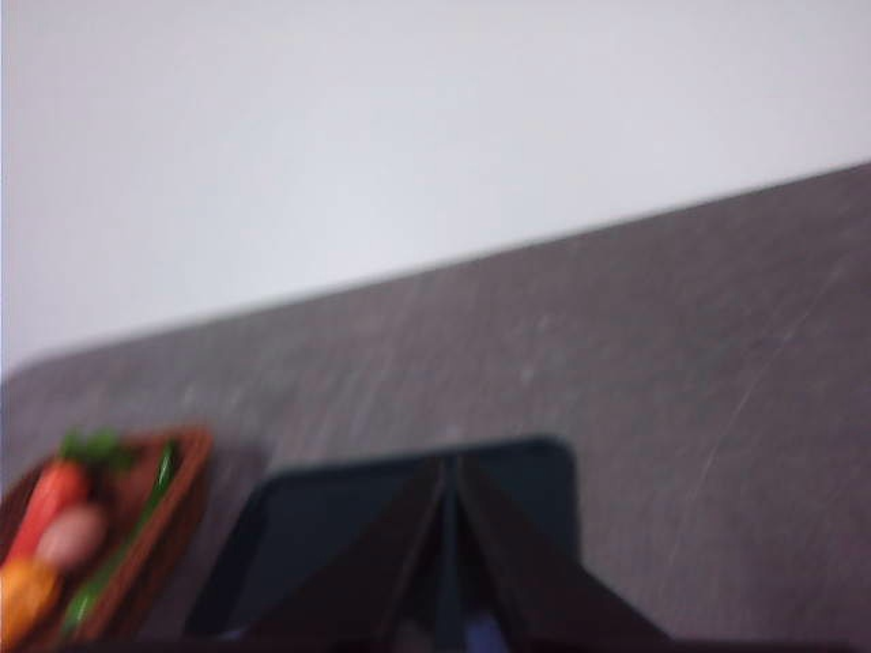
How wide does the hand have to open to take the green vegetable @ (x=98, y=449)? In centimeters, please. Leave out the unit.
3.2
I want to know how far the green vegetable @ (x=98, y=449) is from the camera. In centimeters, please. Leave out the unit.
54.8
